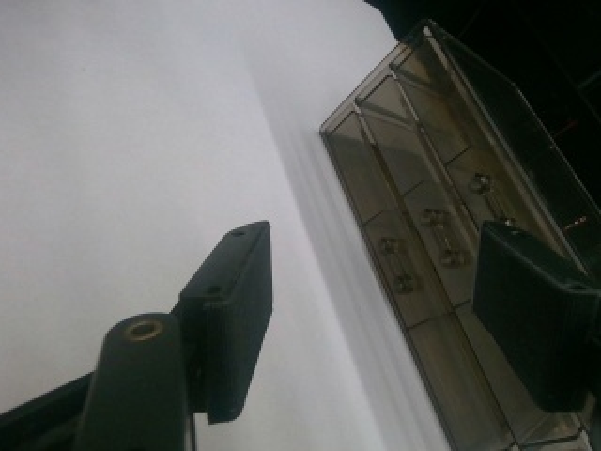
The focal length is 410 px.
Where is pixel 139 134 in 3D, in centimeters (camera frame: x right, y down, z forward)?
(-7.6, -4.3, 19.9)

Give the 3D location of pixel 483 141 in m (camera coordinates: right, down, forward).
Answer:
(0.095, -0.043, 0.204)

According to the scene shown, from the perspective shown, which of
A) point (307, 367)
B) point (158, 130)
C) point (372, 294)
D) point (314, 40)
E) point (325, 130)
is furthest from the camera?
point (314, 40)

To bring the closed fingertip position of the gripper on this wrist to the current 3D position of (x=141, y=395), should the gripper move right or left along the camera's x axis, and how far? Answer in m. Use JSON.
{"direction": "left", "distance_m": 0.036}

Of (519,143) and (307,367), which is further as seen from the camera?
(519,143)

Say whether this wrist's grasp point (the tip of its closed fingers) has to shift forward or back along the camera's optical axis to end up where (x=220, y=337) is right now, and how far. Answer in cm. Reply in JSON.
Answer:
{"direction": "back", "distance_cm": 4.4}

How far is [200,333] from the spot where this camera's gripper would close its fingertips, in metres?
0.056

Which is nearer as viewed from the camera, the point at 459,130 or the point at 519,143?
the point at 459,130

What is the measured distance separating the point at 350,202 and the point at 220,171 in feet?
0.299

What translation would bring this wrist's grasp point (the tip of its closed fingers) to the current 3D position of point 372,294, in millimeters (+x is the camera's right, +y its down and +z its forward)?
(26, 34, 128)

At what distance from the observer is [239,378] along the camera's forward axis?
0.071 meters

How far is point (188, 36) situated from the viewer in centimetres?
26.1

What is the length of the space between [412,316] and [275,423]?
10.4 centimetres

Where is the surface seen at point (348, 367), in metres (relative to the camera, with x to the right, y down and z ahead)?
(0.024, 0.070, 0.201)

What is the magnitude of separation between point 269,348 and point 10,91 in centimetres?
14.9

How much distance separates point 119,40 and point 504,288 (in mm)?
226

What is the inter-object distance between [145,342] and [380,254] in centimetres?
20.3

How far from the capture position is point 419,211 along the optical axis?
23.1 centimetres

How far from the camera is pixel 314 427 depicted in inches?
6.83

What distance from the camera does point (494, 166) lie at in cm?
19.9

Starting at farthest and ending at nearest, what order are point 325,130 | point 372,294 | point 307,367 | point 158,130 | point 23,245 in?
point 325,130 → point 372,294 → point 158,130 → point 307,367 → point 23,245

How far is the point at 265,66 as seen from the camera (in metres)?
0.299

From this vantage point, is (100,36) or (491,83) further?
(491,83)

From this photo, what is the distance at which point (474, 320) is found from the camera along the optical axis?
20.5 cm

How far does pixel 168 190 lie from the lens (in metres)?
0.192

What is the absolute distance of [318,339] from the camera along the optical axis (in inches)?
7.84

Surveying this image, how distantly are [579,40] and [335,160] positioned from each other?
1536 mm
